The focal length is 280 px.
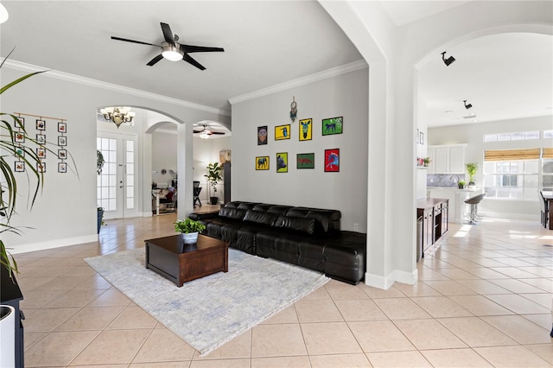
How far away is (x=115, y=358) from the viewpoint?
6.44 ft

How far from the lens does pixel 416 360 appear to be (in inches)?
76.7

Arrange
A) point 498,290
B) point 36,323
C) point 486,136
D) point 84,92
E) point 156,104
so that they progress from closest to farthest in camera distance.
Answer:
point 36,323, point 498,290, point 84,92, point 156,104, point 486,136

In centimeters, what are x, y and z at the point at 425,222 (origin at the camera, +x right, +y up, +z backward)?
(230, -59, -426)

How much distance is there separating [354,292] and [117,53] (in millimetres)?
4494

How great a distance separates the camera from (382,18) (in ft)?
9.62

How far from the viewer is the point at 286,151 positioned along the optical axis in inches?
205

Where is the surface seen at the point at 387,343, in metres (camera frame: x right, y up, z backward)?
(0.86, -1.24, -2.15)

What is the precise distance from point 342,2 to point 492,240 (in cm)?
554

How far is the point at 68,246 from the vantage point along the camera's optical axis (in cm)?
483

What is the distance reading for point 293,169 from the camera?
16.8 ft

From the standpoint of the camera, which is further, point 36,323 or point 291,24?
point 291,24

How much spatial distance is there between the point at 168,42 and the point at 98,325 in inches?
120

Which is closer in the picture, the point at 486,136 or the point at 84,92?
the point at 84,92

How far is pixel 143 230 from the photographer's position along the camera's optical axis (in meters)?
6.41

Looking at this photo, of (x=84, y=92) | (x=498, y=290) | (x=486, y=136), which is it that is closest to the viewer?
(x=498, y=290)

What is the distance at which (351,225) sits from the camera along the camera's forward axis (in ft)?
14.1

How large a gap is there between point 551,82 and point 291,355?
21.5 ft

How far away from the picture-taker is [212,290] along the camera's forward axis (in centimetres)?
304

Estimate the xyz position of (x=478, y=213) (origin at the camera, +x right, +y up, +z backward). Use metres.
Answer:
(6.41, -0.95, -8.77)

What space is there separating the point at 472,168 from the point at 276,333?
8.85 metres

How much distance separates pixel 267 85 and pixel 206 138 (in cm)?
653

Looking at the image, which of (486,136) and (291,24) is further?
(486,136)
